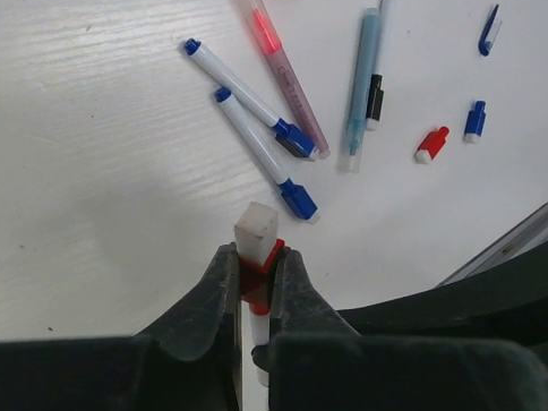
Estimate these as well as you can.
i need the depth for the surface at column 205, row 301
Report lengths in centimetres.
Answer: 9.5
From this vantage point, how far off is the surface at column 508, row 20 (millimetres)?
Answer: 441
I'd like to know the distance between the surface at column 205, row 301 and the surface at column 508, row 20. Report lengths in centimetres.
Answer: 47.5
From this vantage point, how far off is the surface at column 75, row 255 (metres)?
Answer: 0.223
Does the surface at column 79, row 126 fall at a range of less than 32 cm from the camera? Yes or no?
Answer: yes
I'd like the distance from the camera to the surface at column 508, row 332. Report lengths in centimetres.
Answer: 13.1
